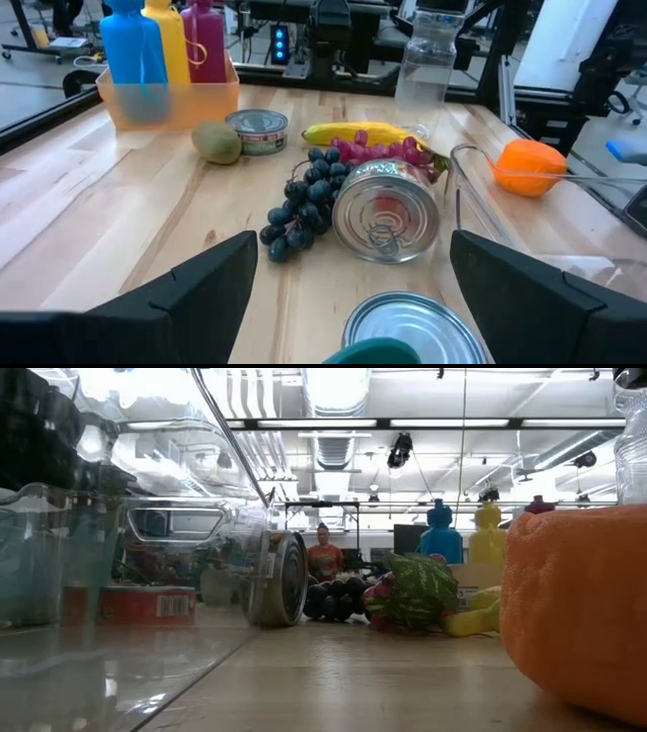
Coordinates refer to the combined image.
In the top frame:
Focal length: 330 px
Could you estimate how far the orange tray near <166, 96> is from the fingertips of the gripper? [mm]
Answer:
432 millimeters
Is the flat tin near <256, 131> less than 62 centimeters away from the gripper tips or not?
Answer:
yep
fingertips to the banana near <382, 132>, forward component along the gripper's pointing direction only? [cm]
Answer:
35.6 centimeters
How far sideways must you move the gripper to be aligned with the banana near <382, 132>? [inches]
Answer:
right by 2.6 inches
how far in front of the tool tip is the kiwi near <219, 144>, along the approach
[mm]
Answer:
276 millimeters
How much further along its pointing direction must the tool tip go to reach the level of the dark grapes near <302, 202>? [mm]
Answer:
177 millimeters
